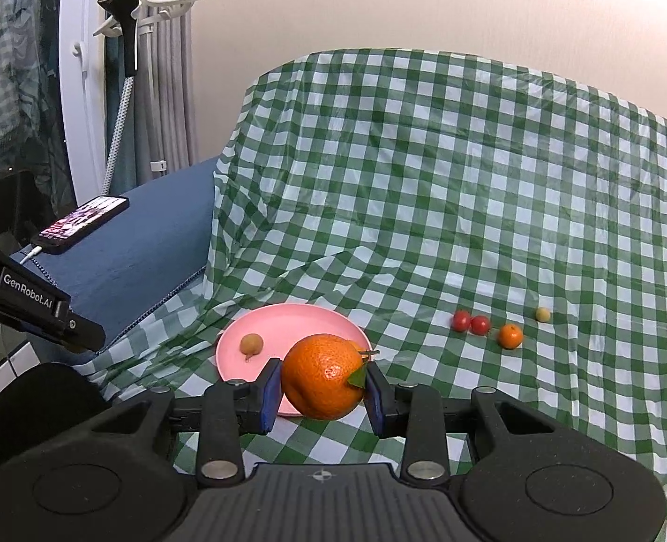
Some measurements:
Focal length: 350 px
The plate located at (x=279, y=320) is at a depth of 0.503m.
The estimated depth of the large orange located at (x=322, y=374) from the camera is 0.123m.
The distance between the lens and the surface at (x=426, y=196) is 0.685m.
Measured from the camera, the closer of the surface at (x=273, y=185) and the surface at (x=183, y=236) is the surface at (x=183, y=236).
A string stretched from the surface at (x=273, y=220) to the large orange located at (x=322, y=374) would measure 0.618m.
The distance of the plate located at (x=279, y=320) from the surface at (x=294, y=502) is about 0.462m.
